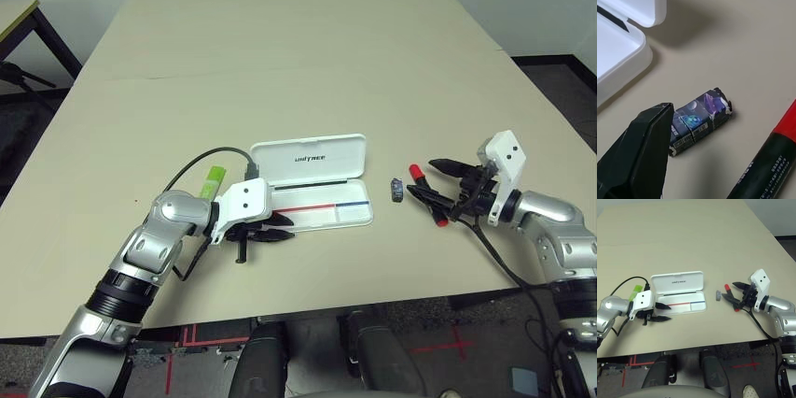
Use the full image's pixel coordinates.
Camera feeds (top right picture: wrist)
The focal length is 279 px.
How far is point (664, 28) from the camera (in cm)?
20.2
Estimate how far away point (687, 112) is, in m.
0.142
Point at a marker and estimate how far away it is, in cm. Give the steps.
Pixel: (774, 157)
Edges: (759, 150), (790, 171)
Span in pixels = √((790 - 759)² + (171 - 150)²) = 37 px
Real span ≈ 1.7 cm
Depth = focal length · real span / span in pixels = 279 · 1.7 / 37 = 12.8 cm
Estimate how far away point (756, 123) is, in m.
0.154
